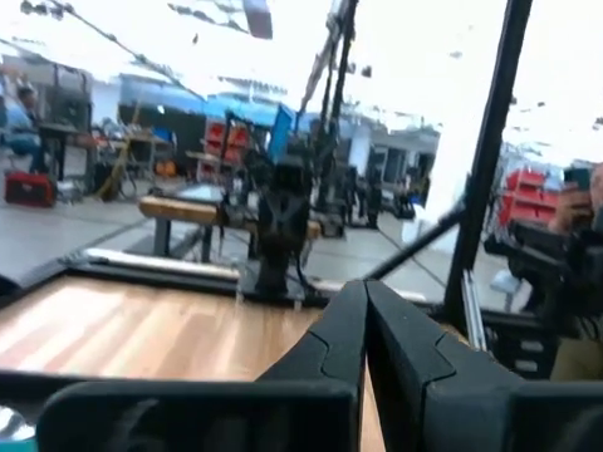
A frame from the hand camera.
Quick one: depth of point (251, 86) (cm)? 518 centimetres
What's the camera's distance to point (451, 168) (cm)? 473 centimetres
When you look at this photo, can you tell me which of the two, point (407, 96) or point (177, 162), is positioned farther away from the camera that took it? Point (177, 162)
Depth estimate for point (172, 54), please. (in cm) 517 centimetres
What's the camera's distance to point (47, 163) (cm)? 527 centimetres
